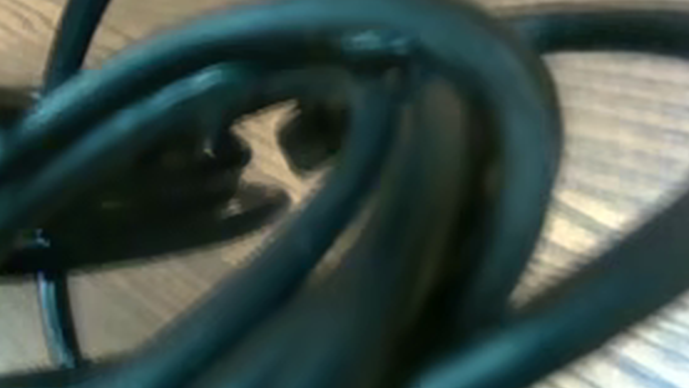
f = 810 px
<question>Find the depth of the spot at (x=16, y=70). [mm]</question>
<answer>399 millimeters</answer>
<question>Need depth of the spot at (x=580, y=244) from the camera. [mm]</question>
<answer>254 millimeters</answer>
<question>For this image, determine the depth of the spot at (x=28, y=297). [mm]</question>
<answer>347 millimeters</answer>
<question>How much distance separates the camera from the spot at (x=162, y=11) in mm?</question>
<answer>363 millimeters</answer>
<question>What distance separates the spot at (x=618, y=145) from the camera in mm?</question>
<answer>259 millimeters</answer>
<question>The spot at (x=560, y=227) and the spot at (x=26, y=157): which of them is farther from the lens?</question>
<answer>the spot at (x=560, y=227)</answer>
